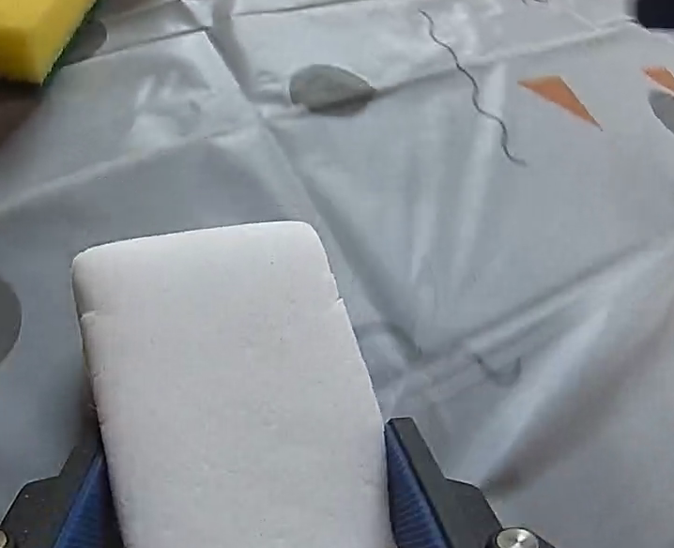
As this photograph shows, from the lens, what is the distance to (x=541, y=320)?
160mm

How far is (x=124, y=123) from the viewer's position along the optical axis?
6.65 inches

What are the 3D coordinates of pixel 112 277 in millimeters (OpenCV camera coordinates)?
(-46, 1, 113)

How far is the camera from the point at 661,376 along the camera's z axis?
0.523 ft

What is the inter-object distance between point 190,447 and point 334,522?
3.1 cm

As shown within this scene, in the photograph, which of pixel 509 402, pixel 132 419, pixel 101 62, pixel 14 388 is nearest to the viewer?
pixel 132 419

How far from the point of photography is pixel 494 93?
0.689 feet

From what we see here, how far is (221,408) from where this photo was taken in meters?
0.11

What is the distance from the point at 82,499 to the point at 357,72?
0.17 meters

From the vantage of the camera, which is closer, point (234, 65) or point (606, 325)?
point (606, 325)

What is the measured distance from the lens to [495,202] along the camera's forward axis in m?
0.18

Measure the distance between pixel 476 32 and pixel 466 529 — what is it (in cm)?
20.9

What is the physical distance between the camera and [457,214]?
17.5 cm

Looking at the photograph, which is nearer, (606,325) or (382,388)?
(382,388)

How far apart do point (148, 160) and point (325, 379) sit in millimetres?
90

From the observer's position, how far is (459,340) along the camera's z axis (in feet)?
0.50

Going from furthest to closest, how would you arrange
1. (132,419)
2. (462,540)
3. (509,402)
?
(509,402) → (132,419) → (462,540)

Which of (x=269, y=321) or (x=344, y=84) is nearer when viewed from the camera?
(x=269, y=321)

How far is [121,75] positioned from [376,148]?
9.0 centimetres

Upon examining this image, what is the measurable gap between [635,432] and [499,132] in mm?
111

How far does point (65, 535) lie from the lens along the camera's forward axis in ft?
0.24

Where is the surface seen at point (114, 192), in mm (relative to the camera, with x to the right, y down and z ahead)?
(-63, -23, 155)

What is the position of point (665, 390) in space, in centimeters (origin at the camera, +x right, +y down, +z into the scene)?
(10.4, 3.5, 15.8)
